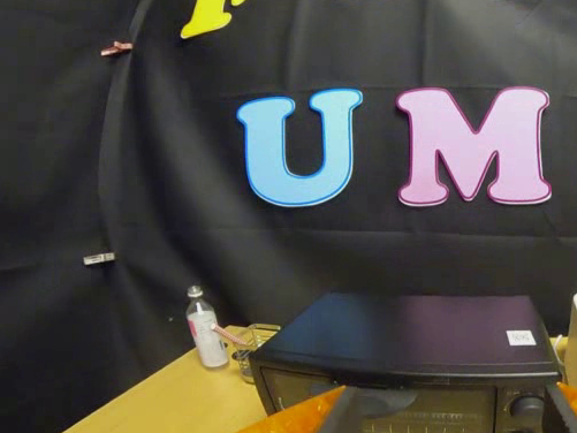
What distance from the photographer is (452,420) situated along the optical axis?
30.3cm

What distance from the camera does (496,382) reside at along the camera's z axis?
275mm

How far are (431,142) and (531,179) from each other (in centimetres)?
26.3

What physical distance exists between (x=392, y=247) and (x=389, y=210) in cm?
10.2

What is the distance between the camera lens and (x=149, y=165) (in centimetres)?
107.1

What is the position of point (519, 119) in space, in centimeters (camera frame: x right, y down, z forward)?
(52.0, -27.9, 73.9)

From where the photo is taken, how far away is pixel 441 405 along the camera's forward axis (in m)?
0.305

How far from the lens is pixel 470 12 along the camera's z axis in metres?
0.755

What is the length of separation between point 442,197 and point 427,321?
490mm

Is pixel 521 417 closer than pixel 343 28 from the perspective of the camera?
Yes

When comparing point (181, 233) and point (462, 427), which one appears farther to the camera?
point (181, 233)

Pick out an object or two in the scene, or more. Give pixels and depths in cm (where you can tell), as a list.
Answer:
- small clear bottle (205, 329)
- black toaster oven (409, 378): 31.5 cm

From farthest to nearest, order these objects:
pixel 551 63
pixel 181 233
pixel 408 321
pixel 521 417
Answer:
1. pixel 181 233
2. pixel 551 63
3. pixel 408 321
4. pixel 521 417

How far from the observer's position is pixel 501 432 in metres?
0.276

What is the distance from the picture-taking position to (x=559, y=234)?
72.2 cm

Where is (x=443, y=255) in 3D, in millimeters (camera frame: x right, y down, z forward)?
(365, 106, 833)

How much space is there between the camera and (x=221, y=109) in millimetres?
1005

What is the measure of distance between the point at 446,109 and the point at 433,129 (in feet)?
0.208
